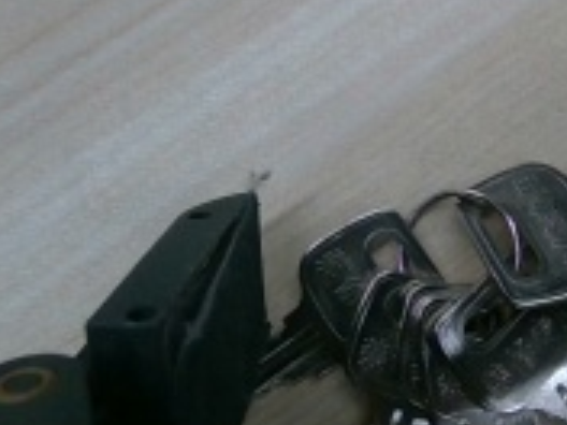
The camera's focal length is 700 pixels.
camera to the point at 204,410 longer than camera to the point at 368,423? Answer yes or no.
No.

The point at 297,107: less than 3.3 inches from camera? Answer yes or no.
No.

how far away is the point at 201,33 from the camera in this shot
About 4.8 inches.

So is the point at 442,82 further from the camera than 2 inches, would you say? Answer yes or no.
Yes.

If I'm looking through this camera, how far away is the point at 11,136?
About 4.9 inches.

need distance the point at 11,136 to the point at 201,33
About 1.4 inches.

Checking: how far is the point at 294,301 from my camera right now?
About 4.6 inches.

